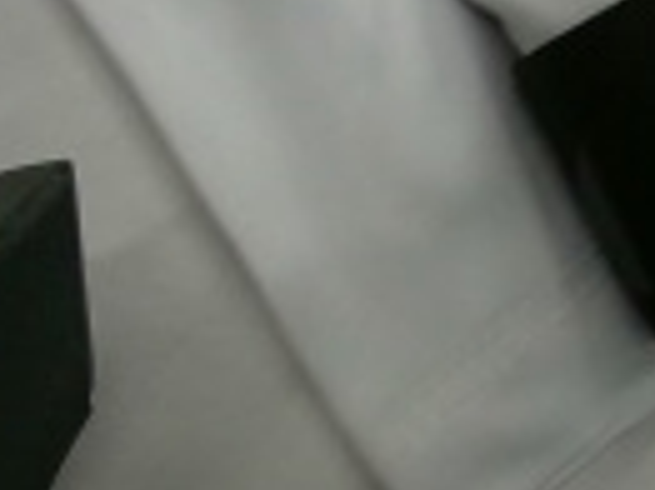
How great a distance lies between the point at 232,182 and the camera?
12.6 centimetres

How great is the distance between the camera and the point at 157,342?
12.0 centimetres

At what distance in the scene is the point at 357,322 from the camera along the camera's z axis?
126 mm

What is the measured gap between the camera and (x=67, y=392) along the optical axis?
0.093m

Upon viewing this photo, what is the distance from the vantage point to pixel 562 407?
0.130 m

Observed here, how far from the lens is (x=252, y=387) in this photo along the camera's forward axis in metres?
0.122

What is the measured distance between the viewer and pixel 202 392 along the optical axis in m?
0.120

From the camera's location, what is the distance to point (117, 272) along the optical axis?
0.121m

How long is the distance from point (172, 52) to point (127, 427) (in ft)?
0.140

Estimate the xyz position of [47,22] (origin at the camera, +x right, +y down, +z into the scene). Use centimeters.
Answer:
(-3.2, -2.6, 12.6)

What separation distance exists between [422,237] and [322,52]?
26mm

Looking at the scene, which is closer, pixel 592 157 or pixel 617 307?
pixel 592 157

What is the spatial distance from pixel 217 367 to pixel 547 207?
0.149ft

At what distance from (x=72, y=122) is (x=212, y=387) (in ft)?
0.109

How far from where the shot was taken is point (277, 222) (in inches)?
4.98

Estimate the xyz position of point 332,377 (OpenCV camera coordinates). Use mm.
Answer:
(1, 15, 124)

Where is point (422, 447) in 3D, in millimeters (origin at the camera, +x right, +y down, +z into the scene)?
(11, 23, 124)

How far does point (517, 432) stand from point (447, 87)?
0.043 meters

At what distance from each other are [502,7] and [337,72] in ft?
0.071
